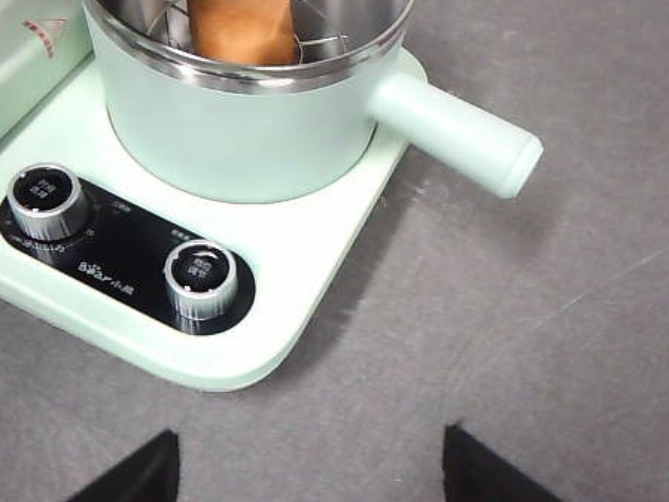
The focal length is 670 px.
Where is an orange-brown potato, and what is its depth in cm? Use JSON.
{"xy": [243, 8], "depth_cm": 30.6}
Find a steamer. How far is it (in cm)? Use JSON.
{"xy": [252, 130], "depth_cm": 30.7}
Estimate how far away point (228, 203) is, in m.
0.353
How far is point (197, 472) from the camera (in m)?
0.337
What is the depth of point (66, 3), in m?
0.368
